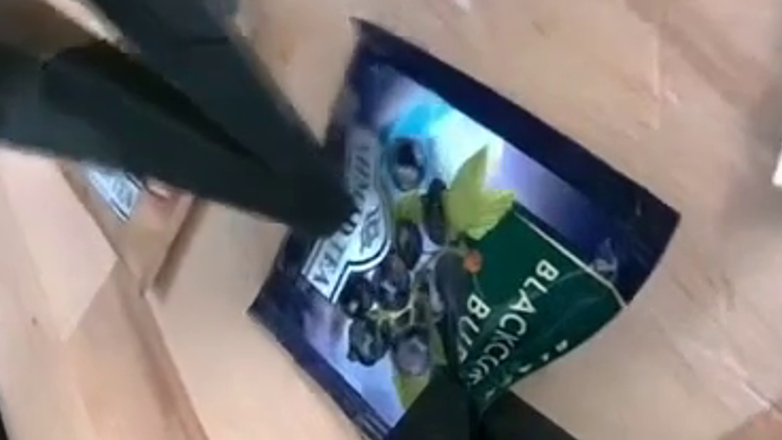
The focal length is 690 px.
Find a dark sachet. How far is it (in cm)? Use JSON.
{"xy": [502, 241], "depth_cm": 10.6}
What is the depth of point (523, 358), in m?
0.104
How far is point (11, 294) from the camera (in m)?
0.226
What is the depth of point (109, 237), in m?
0.186
